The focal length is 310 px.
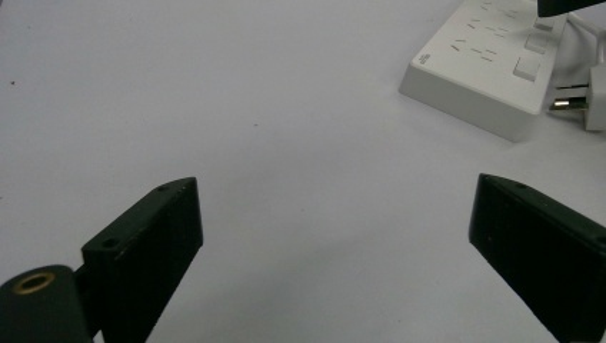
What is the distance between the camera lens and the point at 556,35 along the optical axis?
25.0 cm

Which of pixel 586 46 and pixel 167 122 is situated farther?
pixel 586 46

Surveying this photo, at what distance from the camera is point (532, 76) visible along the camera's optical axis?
0.686 ft

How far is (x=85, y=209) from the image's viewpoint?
0.506 ft

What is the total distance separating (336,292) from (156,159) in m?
0.12

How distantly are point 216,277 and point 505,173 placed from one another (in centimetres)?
17.4

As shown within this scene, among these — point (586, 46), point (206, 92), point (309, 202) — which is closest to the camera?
point (309, 202)

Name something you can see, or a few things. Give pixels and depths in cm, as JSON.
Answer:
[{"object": "strip", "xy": [485, 70], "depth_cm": 21.1}, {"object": "plug", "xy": [589, 107], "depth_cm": 20.6}]

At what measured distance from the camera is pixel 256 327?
12.6 centimetres

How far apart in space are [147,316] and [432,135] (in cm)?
18.8

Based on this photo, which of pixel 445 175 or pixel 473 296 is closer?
pixel 473 296

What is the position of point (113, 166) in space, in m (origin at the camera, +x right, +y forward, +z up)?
(-0.105, 0.171, 0.003)

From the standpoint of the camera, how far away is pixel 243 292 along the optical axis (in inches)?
5.29

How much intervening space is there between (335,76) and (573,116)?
0.582ft

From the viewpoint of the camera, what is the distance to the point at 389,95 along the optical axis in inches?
8.93

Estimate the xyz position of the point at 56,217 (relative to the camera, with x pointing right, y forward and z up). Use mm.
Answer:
(-121, 150, -23)

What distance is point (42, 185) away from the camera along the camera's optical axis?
0.529 feet

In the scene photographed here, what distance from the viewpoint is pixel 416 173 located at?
18.2 centimetres
